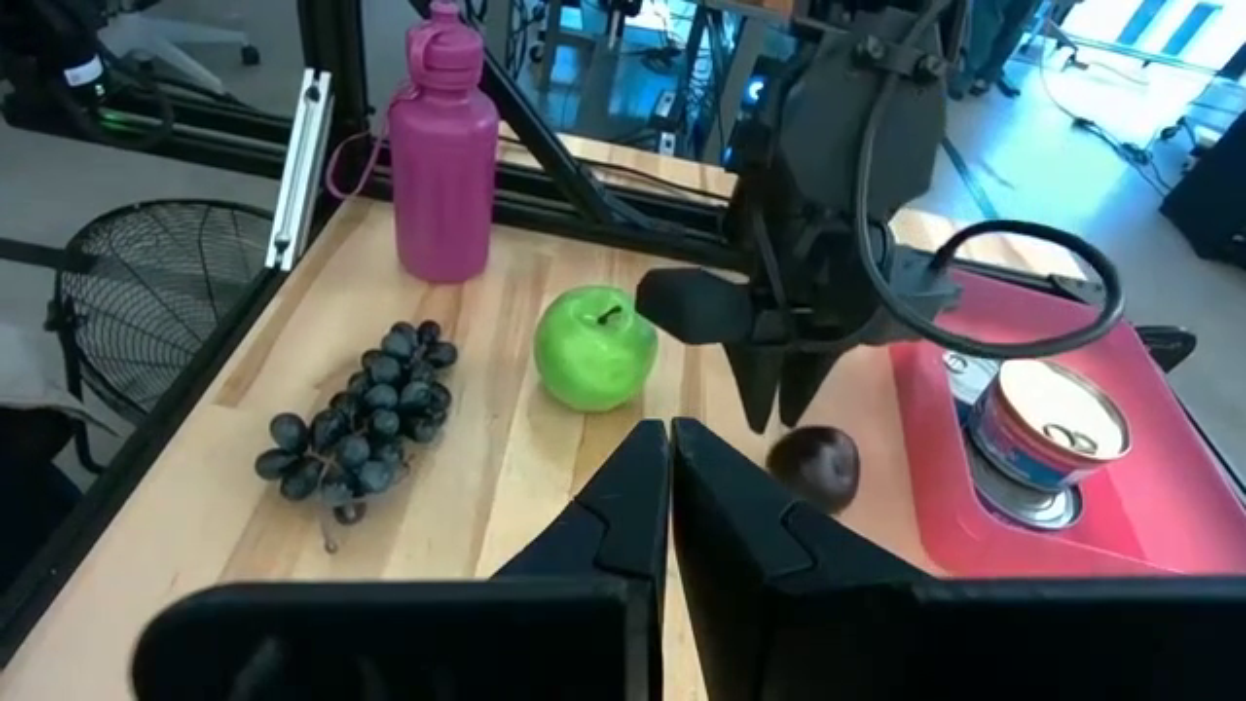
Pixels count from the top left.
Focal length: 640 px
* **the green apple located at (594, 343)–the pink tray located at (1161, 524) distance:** 41.1 cm
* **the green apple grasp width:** 7.6 cm
